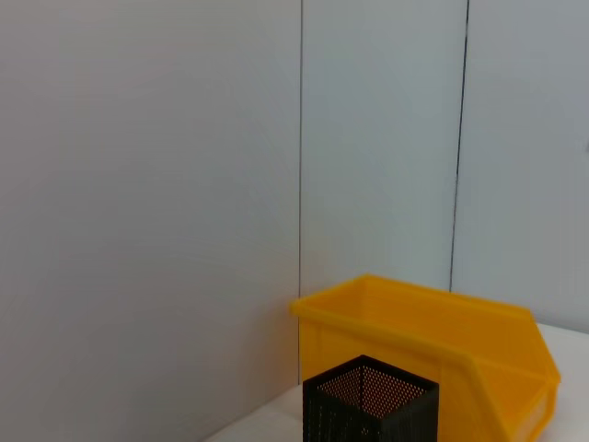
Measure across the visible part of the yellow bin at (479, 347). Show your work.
True size ≈ 23.7 cm
Edges: (300, 336), (556, 390)
Apparent size = √((556 − 300)² + (390 − 336)²) = 262 px
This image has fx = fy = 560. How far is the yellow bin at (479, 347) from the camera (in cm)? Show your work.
Distance from the camera = focal length × true size / apparent size = 560 × 23.7 / 262 = 50.7 cm
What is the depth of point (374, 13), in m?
0.68
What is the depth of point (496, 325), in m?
0.55
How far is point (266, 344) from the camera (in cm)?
58.9
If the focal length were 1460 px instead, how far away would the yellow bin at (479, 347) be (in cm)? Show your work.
Distance from the camera = focal length × true size / apparent size = 1460 × 23.7 / 262 = 132.1 cm
